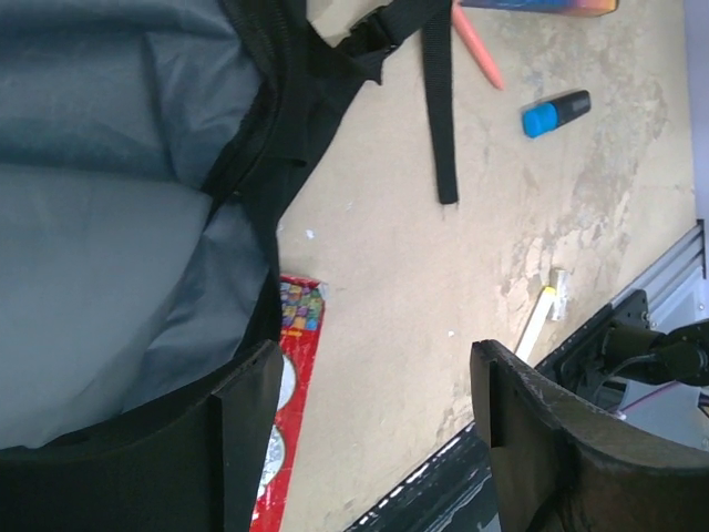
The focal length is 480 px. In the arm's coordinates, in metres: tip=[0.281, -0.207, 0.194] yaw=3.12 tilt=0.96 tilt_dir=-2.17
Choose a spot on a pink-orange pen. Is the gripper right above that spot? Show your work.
Pink-orange pen: pixel (476, 54)
Spot straight below the gripper: (241, 304)
Offset right in the picture ≈ 0.217 m
Offset up in the picture ≈ 0.189 m
Picture right, in the arm's axes = (cos(yaw), sin(yaw)) = (cos(3.12), sin(3.12)) = (-1.000, 0.022)
Picture up, in the arm's axes = (-sin(yaw), cos(yaw)) = (-0.022, -1.000)
Move = offset right × picture right + offset up × picture up = 0.217 × (-1.000, 0.022) + 0.189 × (-0.022, -1.000) = (-0.221, -0.184) m
Target = tip + move = (0.281, -0.207) + (-0.221, -0.184) = (0.060, -0.391) m
Distance to move = √((-0.221)² + (-0.184)²) = 0.288 m
Lined up (within 0.02 m)? 0.288 ≥ 0.02, so no
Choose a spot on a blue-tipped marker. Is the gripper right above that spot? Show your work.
Blue-tipped marker: pixel (554, 113)
Spot straight below the gripper: (241, 304)
Offset right in the picture ≈ 0.316 m
Offset up in the picture ≈ 0.154 m
Picture right, in the arm's axes = (cos(yaw), sin(yaw)) = (cos(3.12), sin(3.12)) = (-1.000, 0.022)
Picture up, in the arm's axes = (-sin(yaw), cos(yaw)) = (-0.022, -1.000)
Move = offset right × picture right + offset up × picture up = 0.316 × (-1.000, 0.022) + 0.154 × (-0.022, -1.000) = (-0.319, -0.147) m
Target = tip + move = (0.281, -0.207) + (-0.319, -0.147) = (-0.038, -0.354) m
Distance to move = √((-0.319)² + (-0.147)²) = 0.351 m
Lined up (within 0.02 m)? 0.351 ≥ 0.02, so no
